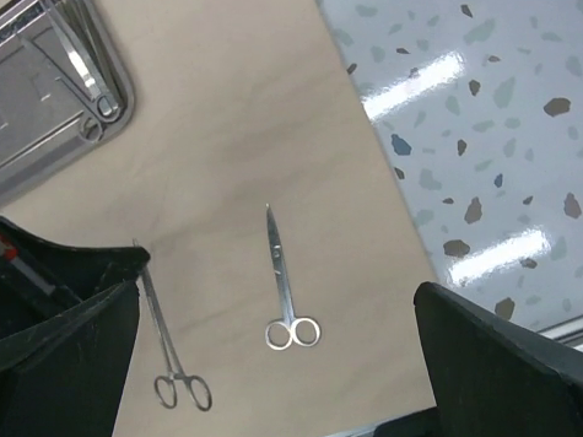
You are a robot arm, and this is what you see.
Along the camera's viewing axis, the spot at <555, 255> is 392 mm out.
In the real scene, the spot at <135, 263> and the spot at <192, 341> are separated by 145 mm, point to point.
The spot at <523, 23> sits 385 mm from the camera.
